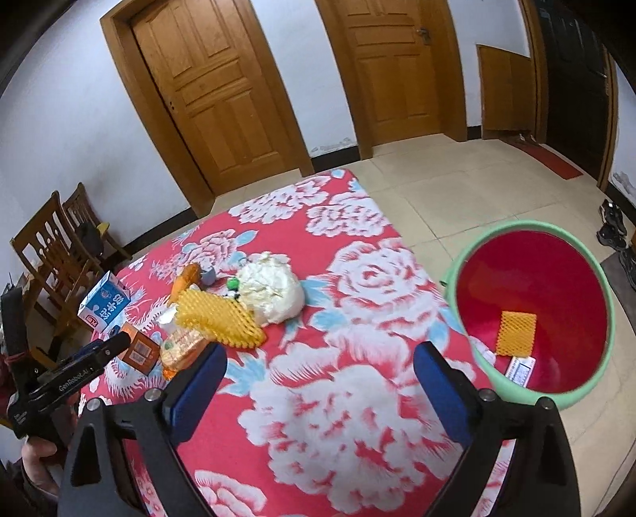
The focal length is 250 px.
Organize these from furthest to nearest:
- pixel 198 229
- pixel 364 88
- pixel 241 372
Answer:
pixel 364 88 > pixel 198 229 > pixel 241 372

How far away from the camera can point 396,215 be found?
1.148 metres

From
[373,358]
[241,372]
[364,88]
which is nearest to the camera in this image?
[373,358]

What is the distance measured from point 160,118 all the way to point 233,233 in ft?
5.604

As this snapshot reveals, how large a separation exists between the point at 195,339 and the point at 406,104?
2.116 metres

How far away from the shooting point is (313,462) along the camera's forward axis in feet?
0.457

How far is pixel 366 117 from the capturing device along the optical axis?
142.5cm

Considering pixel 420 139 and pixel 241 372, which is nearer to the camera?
pixel 241 372

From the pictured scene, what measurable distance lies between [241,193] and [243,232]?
1.650 m

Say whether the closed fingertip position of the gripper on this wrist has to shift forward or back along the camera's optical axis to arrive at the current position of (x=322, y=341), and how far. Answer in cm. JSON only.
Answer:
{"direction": "forward", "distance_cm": 7.6}

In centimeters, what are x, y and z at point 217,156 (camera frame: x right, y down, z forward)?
(-81.8, -97.3, 167.7)

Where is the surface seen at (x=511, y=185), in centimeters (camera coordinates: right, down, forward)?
(118.1, -56.0, 106.7)

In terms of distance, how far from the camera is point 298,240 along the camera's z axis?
1.008ft

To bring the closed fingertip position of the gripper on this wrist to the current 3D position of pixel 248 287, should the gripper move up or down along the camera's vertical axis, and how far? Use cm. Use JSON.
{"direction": "up", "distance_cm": 2.6}

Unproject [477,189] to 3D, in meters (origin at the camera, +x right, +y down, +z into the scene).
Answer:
(0.914, -0.502, 1.119)

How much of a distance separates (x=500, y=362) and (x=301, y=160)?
5.437 ft

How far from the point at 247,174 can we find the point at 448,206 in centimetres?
153.0

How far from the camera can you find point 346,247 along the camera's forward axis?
0.899ft

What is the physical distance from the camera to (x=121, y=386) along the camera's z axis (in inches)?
9.02

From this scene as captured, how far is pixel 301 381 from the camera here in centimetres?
18.6

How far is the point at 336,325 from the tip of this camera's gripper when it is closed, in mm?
84

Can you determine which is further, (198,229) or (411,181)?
(411,181)

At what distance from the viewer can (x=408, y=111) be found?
5.135 feet

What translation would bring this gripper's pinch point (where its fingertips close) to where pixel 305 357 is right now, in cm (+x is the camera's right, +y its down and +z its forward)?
(-1.2, 3.2, 7.1)

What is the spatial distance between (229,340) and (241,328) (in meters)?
0.015

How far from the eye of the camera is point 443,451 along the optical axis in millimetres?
118

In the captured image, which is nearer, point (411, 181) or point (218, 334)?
point (218, 334)
